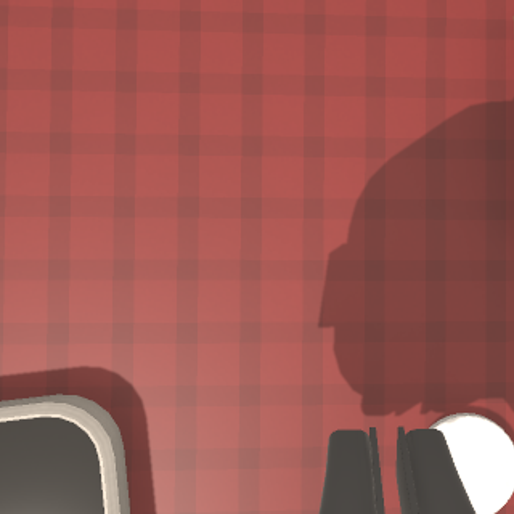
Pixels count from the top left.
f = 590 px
Give me the in-plane correction for aiming the gripper at the coin.
Answer: Relative to where the gripper currently aims, the coin lies 1.9 cm right and 0.9 cm down.
How far does the TCP still need to travel forward to reach the level of the coin?
Answer: The fingertips would draw even with the coin after a forward move of 0.8 cm.
